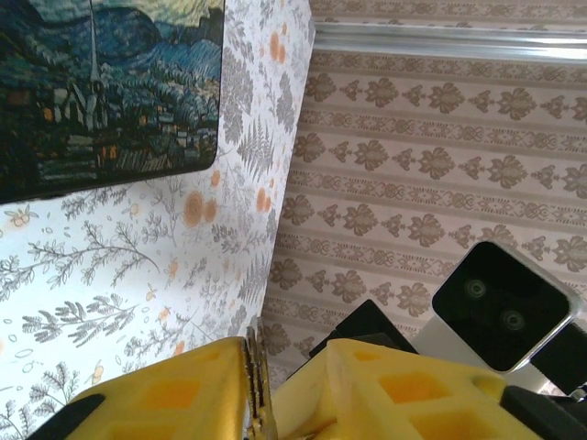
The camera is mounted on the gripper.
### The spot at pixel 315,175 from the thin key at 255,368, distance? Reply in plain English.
71.6 centimetres

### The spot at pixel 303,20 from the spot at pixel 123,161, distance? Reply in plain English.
62.7 centimetres

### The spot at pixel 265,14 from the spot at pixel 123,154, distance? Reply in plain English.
42.3 centimetres

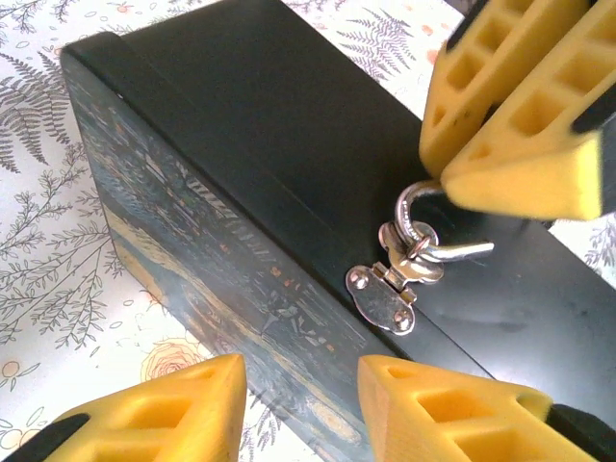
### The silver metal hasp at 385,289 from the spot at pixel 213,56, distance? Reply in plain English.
9.9 centimetres

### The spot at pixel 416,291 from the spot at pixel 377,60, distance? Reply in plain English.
39.8 centimetres

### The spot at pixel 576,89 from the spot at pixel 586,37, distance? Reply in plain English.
1.1 centimetres

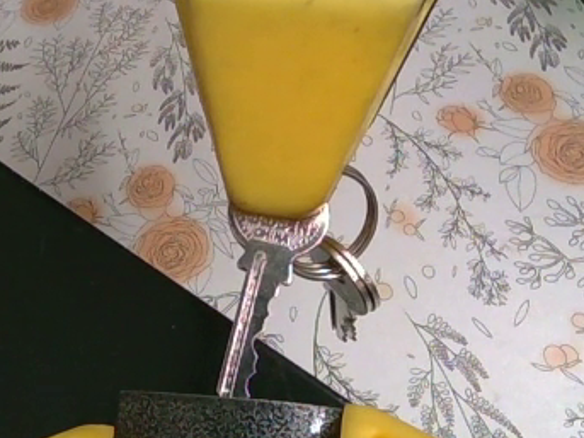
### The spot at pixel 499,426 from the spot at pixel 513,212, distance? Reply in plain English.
10.2 centimetres

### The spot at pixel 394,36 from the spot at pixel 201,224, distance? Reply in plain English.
25.0 centimetres

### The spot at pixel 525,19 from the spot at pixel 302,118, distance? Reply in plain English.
33.5 centimetres

